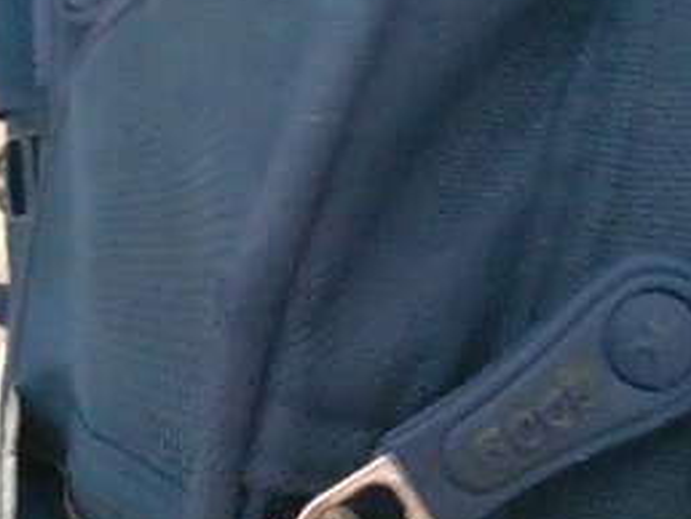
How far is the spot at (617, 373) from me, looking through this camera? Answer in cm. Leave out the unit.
10

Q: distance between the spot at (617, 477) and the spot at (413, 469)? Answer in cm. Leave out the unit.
3

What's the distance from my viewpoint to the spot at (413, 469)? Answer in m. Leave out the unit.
0.10

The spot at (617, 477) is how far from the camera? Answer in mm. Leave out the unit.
114

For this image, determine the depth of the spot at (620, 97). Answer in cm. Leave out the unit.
12

